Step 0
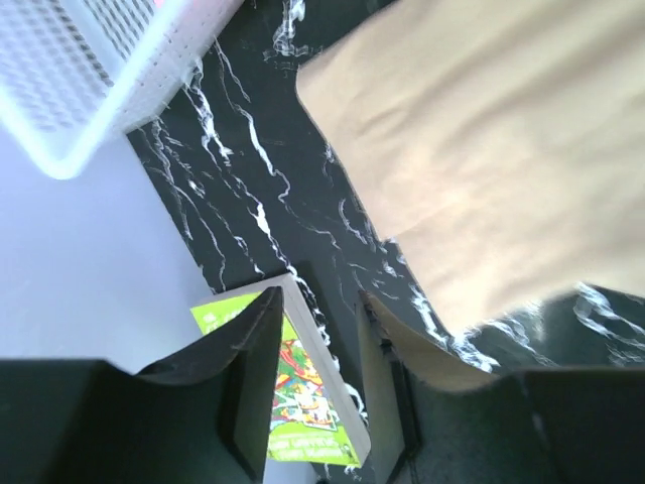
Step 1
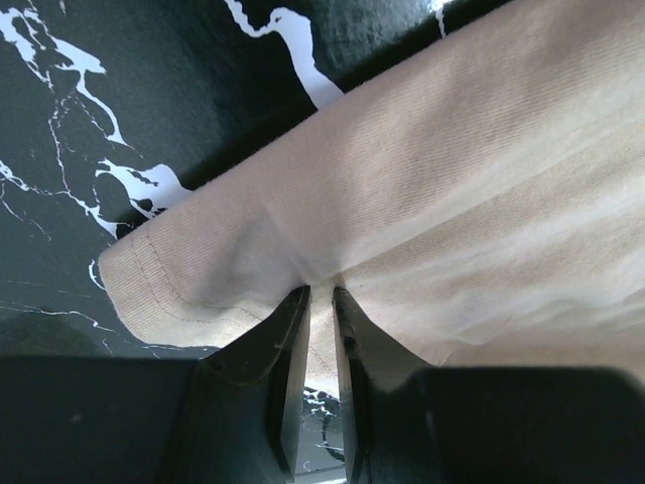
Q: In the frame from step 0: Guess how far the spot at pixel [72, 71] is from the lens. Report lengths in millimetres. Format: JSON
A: {"result_mm": 348}
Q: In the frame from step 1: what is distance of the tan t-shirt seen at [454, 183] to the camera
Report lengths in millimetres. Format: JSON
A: {"result_mm": 102}
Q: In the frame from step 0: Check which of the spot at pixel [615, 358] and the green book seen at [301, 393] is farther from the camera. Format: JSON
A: {"result": "green book seen at [301, 393]"}
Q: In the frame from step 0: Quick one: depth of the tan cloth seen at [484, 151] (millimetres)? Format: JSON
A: {"result_mm": 258}
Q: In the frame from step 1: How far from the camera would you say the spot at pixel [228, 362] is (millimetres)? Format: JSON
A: {"result_mm": 76}
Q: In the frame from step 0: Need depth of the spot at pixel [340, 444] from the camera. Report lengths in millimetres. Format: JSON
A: {"result_mm": 378}
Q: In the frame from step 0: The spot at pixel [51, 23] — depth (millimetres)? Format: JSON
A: {"result_mm": 356}
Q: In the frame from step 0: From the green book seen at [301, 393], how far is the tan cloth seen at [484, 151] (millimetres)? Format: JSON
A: {"result_mm": 271}
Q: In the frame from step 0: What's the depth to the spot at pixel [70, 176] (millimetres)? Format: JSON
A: {"result_mm": 305}
